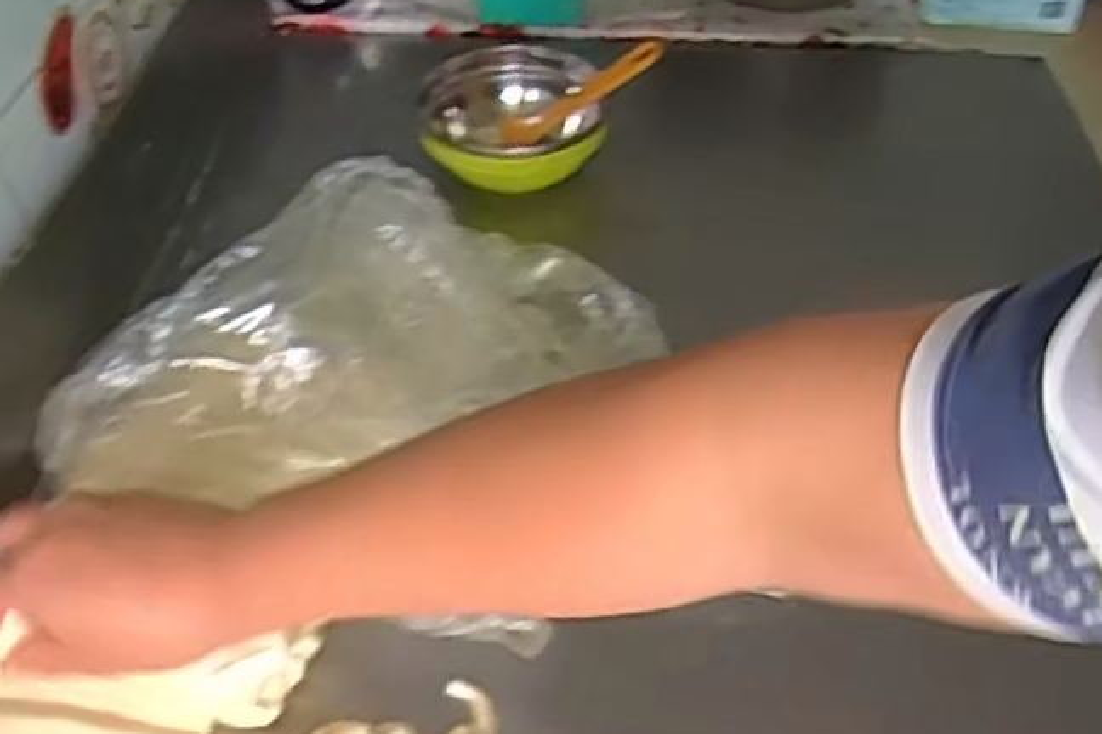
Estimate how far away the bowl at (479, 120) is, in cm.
84.0
